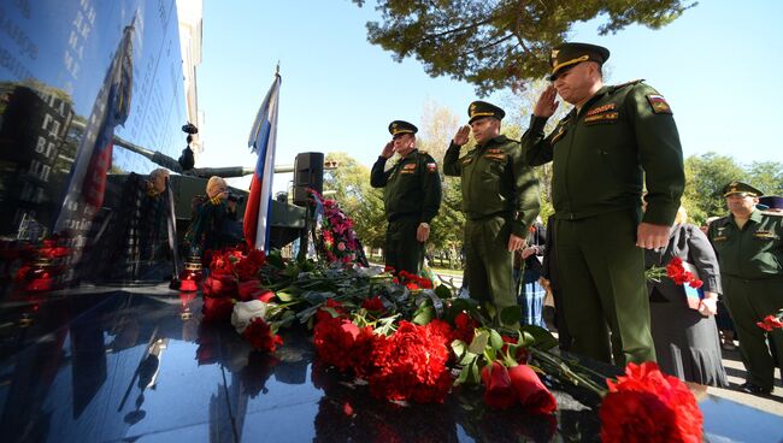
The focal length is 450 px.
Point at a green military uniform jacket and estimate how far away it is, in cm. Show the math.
Location: (612, 155)
Edge pixels: (525, 152), (682, 158)
Apparent size = √((682 - 525)² + (158 - 152)²) = 157 px
Physical size ≈ 59.5 cm
Distance = focal length · physical size / apparent size = 450 · 59.5 / 157 = 170.5 cm
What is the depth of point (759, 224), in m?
3.125
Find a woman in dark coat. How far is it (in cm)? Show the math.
Location: (683, 320)
Edge pixels: (681, 207), (693, 381)
Apparent size = √((693 - 681)² + (381 - 207)²) = 174 px
Physical size ≈ 103.8 cm
Distance = focal length · physical size / apparent size = 450 · 103.8 / 174 = 268.4 cm
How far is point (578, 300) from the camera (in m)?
1.722
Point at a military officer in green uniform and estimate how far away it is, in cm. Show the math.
Location: (606, 198)
Edge pixels: (596, 46), (618, 364)
Apparent size = √((618 - 596)² + (364 - 46)²) = 319 px
Physical size ≈ 120.2 cm
Distance = focal length · physical size / apparent size = 450 · 120.2 / 319 = 169.6 cm
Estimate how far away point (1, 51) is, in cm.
100.6
